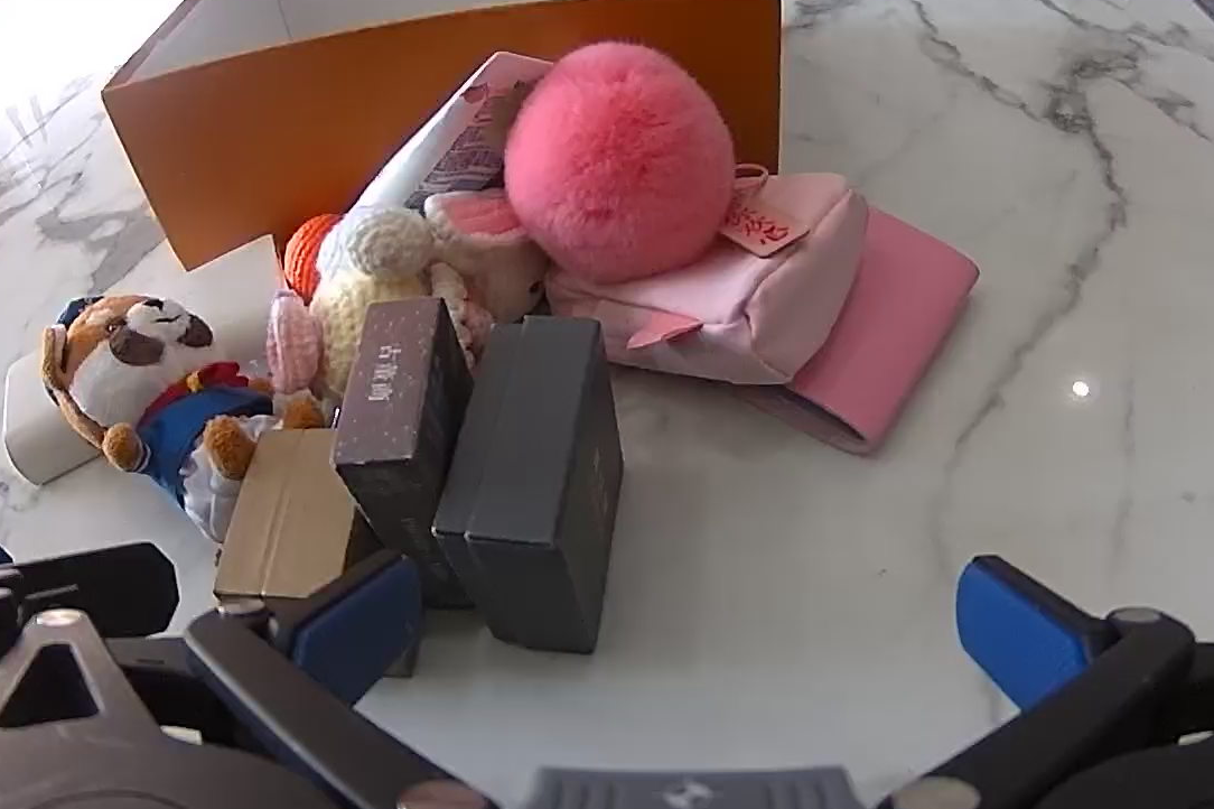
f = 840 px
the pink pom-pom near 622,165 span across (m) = 0.08
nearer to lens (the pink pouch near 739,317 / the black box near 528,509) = black box
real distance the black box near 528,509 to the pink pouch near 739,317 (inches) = 4
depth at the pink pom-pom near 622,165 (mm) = 270
